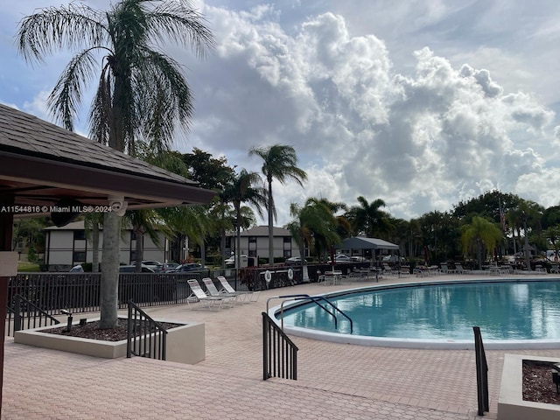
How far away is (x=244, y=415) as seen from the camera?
4.66 m

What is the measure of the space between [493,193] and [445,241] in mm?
27551

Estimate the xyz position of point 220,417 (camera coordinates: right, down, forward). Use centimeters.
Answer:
(-62, 218, 459)

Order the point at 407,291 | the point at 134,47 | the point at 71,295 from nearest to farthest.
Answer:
the point at 134,47
the point at 71,295
the point at 407,291

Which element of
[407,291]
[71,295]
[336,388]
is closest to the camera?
[336,388]

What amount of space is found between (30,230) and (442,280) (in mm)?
48462

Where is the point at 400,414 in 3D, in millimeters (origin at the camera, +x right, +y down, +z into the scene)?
(1306, 2218, 4742)

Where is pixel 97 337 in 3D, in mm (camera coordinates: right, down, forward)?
(-3322, 2318, 7953)

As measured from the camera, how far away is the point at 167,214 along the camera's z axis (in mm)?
20062

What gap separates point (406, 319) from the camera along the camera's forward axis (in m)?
15.5

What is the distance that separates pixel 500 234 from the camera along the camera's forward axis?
3738 cm

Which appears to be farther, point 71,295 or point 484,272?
point 484,272

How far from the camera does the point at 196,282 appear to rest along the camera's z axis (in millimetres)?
16109

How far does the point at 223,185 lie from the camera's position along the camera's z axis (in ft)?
122

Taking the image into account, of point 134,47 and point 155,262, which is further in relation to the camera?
point 155,262

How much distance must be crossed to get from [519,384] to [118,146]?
319 inches

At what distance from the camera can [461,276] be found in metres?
30.9

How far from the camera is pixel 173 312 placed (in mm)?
14117

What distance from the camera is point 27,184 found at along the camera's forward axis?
3619 millimetres

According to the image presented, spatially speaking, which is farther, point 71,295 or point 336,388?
point 71,295

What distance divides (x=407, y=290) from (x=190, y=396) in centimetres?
2120

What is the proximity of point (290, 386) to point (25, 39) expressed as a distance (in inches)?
325

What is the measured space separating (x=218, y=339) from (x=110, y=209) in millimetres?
6364
